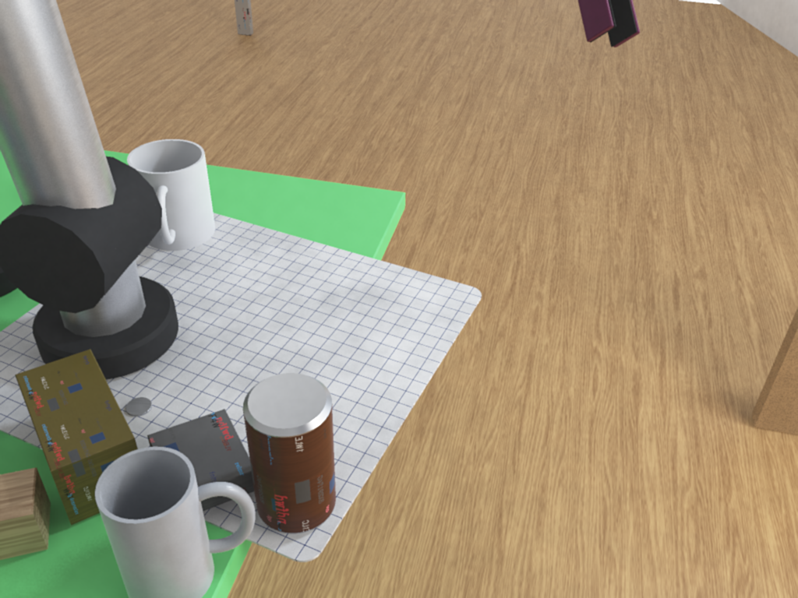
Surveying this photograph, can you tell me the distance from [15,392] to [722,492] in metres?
1.454

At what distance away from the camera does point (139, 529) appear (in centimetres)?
50.3

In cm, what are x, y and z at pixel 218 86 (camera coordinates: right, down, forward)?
(-78.9, -92.9, 336.6)

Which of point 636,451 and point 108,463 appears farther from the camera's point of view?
point 636,451

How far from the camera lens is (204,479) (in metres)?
0.630

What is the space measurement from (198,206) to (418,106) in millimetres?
2457

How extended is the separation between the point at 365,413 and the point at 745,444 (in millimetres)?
1358

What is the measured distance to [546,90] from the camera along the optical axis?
11.225ft

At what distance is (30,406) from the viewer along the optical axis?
634 millimetres

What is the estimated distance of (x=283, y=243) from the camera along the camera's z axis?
958mm

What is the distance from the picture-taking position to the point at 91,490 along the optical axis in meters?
0.614

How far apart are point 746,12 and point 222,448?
4508 mm

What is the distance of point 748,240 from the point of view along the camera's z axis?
247.6cm

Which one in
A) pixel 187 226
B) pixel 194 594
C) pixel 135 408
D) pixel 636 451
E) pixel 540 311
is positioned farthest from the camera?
pixel 540 311

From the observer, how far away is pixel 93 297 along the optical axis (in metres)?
0.696

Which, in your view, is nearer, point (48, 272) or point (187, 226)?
point (48, 272)

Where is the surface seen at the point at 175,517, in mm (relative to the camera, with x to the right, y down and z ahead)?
(-149, 146, 513)

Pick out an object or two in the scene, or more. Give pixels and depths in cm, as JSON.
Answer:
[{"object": "mug", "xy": [171, 536], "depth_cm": 51.9}]
